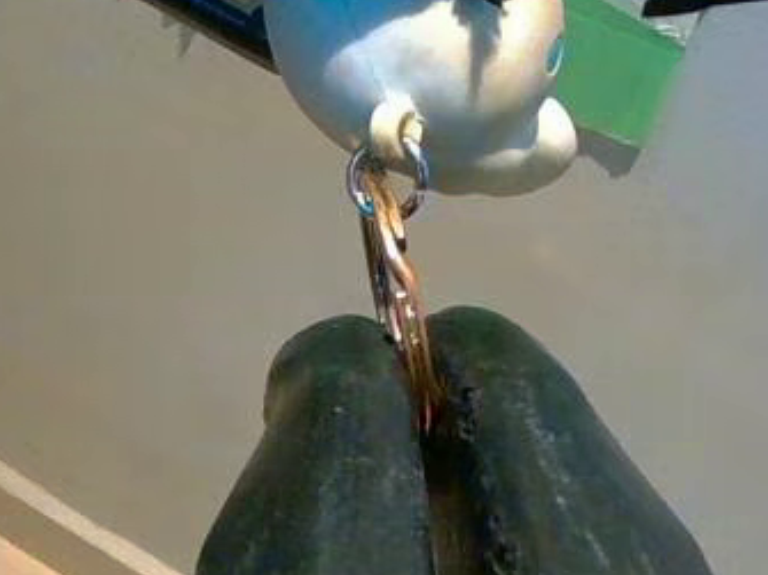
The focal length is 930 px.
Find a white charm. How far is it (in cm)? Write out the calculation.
Pixel: (379, 58)
Endpoints: (289, 88), (562, 58)
Size in pixels = √((562 − 289)² + (88 − 58)²) = 275 px
True size ≈ 2.9 cm
Distance = focal length × true size / size in pixels = 930 × 2.9 / 275 = 9.8 cm
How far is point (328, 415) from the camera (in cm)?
7.2
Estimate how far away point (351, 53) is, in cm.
9.0
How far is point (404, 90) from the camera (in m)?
0.09
